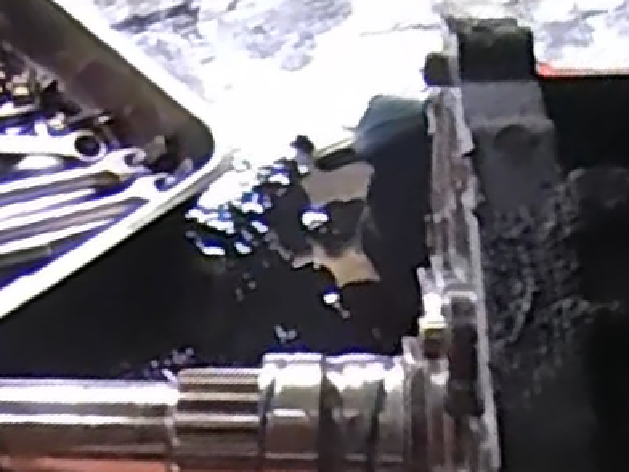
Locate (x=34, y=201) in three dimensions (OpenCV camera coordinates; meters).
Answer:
(-0.193, -0.023, 0.781)

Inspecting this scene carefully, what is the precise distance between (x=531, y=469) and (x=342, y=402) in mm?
176

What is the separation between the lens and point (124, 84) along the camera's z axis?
860 millimetres

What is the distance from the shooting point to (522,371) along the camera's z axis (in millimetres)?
284

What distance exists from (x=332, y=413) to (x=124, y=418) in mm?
81

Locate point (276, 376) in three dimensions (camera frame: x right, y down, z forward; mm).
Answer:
(-15, 53, 443)

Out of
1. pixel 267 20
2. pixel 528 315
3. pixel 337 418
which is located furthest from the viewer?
pixel 267 20

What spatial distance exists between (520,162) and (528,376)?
65 millimetres

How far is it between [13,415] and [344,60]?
0.535 metres

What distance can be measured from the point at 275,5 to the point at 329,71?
0.089 meters

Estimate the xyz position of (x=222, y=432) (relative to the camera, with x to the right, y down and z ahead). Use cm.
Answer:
(-3.5, 7.3, 43.2)

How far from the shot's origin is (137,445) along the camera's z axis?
44.2cm

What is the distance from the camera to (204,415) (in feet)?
1.443

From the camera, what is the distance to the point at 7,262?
0.739m

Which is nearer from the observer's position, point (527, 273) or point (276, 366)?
point (527, 273)

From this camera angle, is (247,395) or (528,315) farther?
(247,395)

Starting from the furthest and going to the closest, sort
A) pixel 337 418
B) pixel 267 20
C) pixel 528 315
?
pixel 267 20
pixel 337 418
pixel 528 315

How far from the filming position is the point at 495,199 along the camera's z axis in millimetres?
313

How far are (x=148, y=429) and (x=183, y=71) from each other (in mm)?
496

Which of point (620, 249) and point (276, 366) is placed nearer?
point (620, 249)

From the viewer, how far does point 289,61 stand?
0.916 meters

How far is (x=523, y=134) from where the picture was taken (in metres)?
0.326

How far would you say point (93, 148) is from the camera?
32.15 inches
